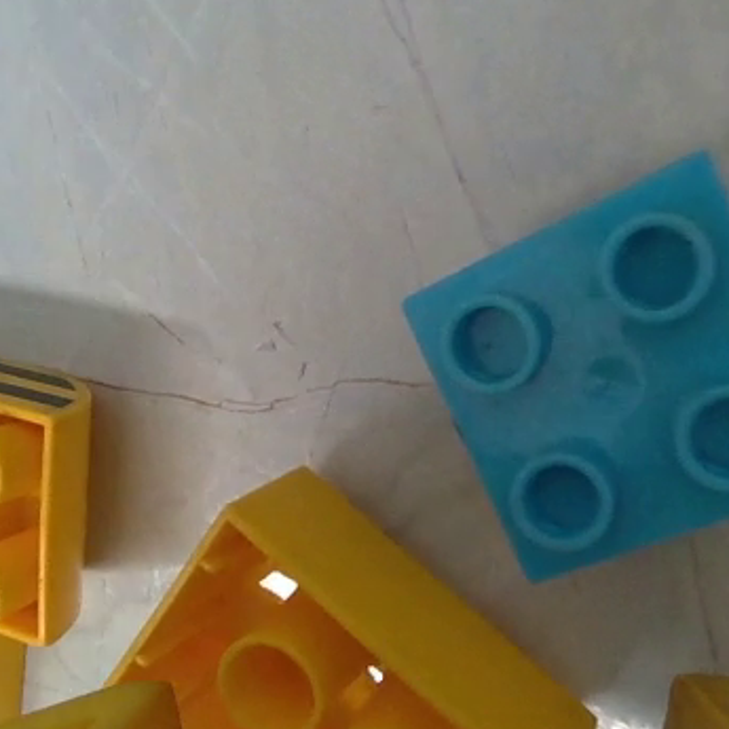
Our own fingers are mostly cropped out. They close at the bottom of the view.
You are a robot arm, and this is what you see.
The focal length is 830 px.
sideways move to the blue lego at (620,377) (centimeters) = right: 2
